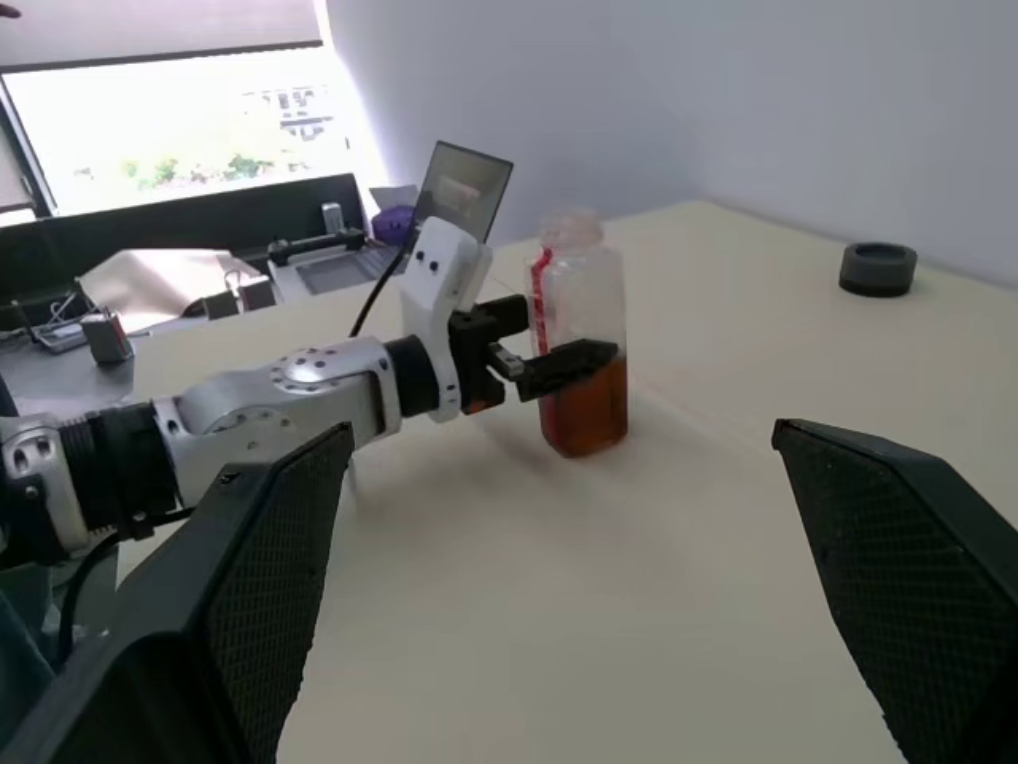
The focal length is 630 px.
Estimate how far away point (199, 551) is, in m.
0.07
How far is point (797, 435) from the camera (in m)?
0.09
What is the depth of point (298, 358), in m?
0.33
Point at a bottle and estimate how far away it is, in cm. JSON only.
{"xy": [575, 282], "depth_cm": 35.6}
